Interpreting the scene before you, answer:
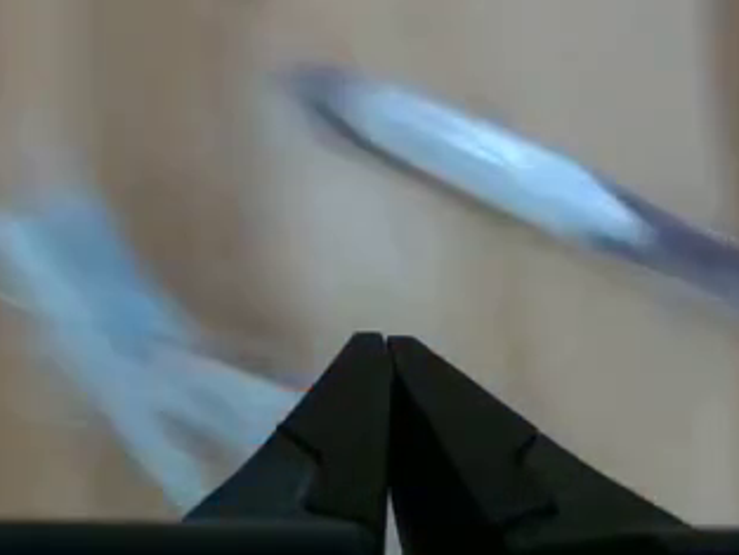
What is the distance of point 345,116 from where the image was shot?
140mm

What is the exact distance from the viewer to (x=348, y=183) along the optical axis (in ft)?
0.462

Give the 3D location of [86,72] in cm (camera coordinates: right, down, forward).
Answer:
(-5.0, -3.6, 13.0)

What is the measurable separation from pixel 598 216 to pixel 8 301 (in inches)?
4.32

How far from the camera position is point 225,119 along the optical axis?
0.445 feet

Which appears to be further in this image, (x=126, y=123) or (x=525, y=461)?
(x=126, y=123)

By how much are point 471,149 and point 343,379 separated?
7.0 cm

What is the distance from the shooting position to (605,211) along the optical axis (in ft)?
0.495

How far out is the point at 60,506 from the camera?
131 mm

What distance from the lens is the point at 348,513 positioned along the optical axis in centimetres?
6.0

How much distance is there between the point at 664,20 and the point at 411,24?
51mm

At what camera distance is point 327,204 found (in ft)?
0.460

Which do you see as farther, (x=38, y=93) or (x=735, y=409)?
(x=735, y=409)

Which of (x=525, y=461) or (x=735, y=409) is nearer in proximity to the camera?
(x=525, y=461)

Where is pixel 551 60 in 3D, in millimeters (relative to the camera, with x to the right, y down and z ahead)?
(35, -42, 148)

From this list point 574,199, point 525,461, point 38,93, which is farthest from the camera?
point 574,199

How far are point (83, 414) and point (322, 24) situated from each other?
8.2cm

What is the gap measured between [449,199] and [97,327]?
0.068 meters

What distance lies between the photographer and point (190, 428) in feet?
0.445

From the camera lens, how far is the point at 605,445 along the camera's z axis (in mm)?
153

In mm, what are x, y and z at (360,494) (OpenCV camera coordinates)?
(-1, 18, 63)

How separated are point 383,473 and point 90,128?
91mm

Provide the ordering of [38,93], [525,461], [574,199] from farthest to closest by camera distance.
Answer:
1. [574,199]
2. [38,93]
3. [525,461]
